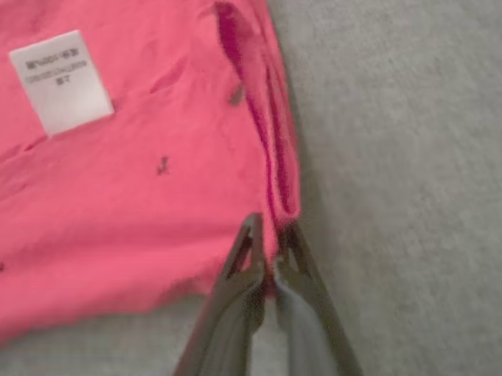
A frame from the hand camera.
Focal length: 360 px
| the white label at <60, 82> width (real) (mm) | 28 |
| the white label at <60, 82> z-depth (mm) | 136 |
